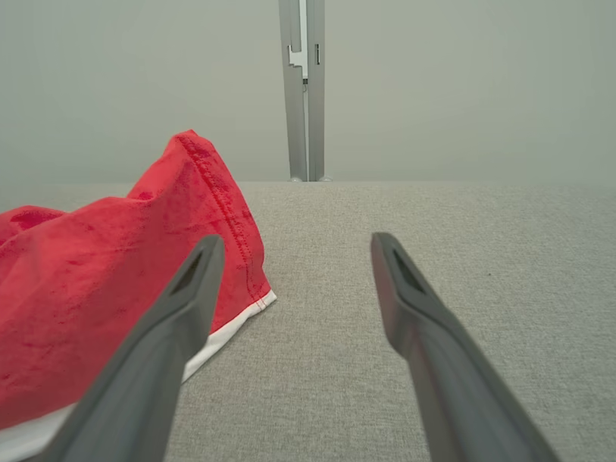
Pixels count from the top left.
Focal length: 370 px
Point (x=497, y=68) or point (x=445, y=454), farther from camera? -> point (x=497, y=68)
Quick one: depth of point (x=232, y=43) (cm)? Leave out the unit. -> 67.5
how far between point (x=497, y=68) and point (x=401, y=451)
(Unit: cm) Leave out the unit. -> 68.9
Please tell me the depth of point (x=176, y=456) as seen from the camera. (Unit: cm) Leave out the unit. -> 20.4
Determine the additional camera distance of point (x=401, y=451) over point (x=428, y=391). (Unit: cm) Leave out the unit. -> 13.4
